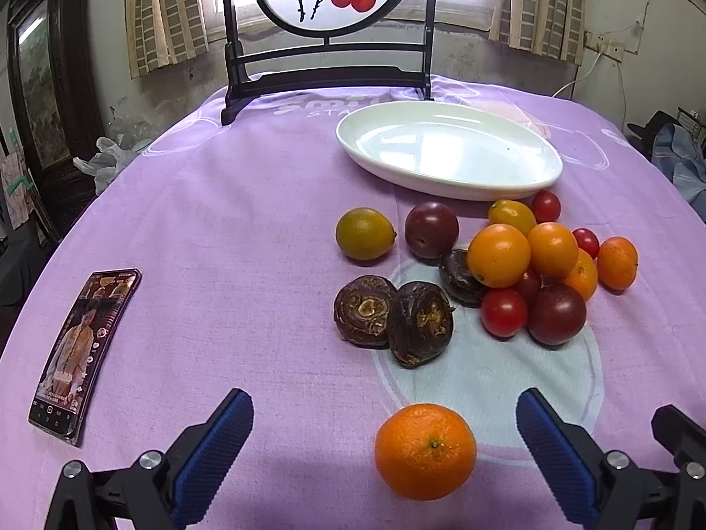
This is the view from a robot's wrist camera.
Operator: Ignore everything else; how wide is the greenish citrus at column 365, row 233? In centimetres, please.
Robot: around 4.1 cm
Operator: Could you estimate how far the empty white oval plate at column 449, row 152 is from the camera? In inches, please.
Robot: around 13.6 in
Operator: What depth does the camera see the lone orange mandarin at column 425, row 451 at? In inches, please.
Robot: around 4.7 in
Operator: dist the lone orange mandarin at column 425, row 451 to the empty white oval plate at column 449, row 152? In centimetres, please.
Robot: around 33.3 cm
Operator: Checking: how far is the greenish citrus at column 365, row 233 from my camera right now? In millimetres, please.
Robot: around 217 mm
